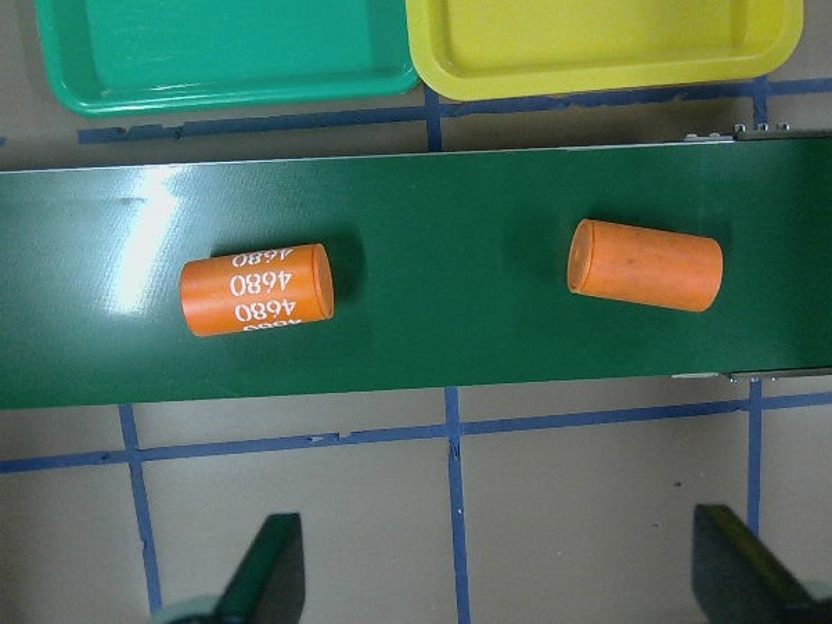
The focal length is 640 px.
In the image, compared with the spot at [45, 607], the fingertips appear higher.
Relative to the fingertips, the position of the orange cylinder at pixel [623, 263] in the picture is higher.
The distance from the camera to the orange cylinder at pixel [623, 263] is 383 millimeters.
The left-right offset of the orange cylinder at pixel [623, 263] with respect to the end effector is 93 millimeters right.
